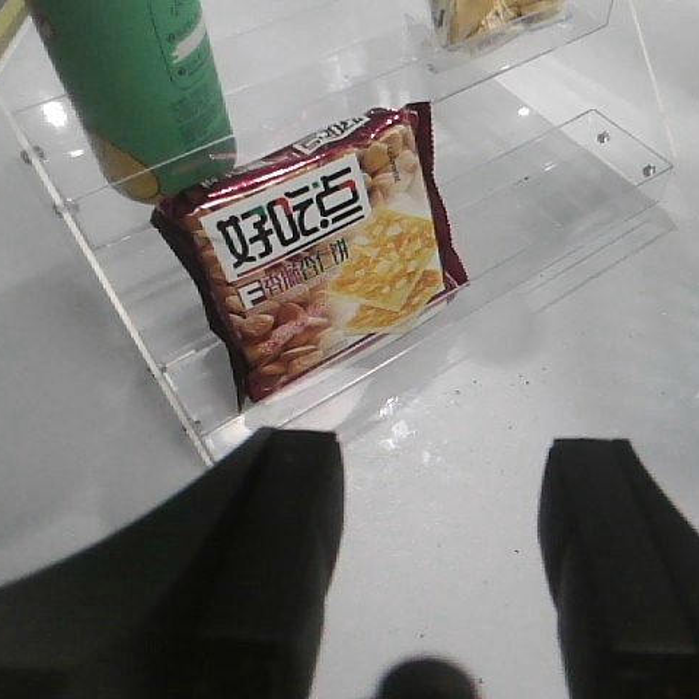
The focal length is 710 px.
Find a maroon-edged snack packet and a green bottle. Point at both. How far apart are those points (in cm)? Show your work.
Maroon-edged snack packet: at (316, 248), depth ~ 35.0 cm
Green bottle: at (131, 58), depth ~ 29.1 cm
Difference in the image plane ~ 9.5 cm
Depth difference = 35.0 - 29.1 = 5.9 cm
Straight-line distance = sqrt(difference in the image plane**2 + depth difference**2) = sqrt(9.5**2 + 5.9**2) = 11.2 cm
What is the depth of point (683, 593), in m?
0.079
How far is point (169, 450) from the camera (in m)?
0.379
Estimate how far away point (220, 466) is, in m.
0.099
